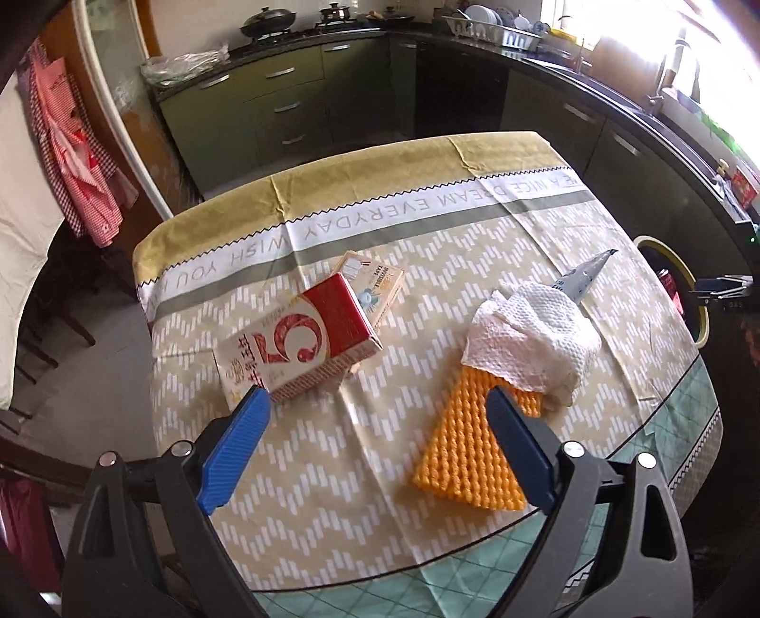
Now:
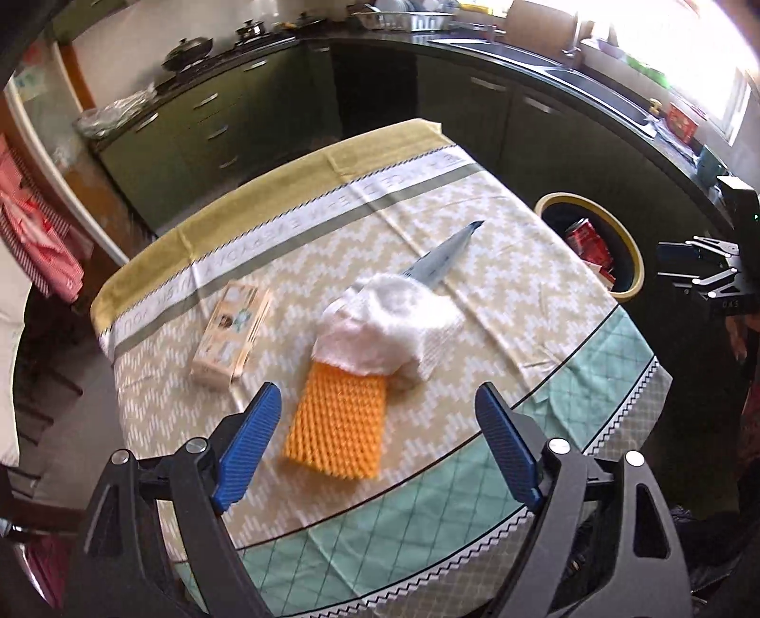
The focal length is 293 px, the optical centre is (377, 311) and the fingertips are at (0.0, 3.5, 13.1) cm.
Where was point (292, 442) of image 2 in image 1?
[433, 465]
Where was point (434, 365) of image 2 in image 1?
[579, 388]
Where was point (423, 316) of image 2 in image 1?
[582, 336]
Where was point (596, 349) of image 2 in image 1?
[684, 391]
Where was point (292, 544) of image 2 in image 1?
[394, 583]
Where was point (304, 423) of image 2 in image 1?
[451, 443]
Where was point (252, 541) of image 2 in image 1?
[337, 580]
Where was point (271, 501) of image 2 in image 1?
[378, 535]
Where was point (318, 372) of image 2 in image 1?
[471, 381]
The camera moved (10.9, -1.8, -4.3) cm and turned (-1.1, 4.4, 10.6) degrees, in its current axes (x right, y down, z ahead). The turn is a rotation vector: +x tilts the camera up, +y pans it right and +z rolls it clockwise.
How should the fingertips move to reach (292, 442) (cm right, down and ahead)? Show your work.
In image 1: (433, 465)
Lens distortion: too large to triangulate
Depth ≈ 21.4 cm
Right of the camera ≈ -6.9 cm
Down from the camera ≈ 10.6 cm
From the fingertips = (right, down, depth) - fingertips = (-6.9, 10.6, 21.4) - (0.0, 3.5, 13.1) = (-6.9, 7.1, 8.3) cm
Would the fingertips close on that exact spot? no
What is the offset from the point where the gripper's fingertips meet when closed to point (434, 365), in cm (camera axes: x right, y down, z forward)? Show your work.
In image 1: (579, 388)
Lens distortion: too large to triangulate
Depth ≈ 24.7 cm
Right of the camera ≈ 5.0 cm
Down from the camera ≈ 4.6 cm
From the fingertips = (right, down, depth) - fingertips = (5.0, 4.6, 24.7) - (0.0, 3.5, 13.1) = (5.0, 1.1, 11.6) cm
Would the fingertips close on that exact spot? no
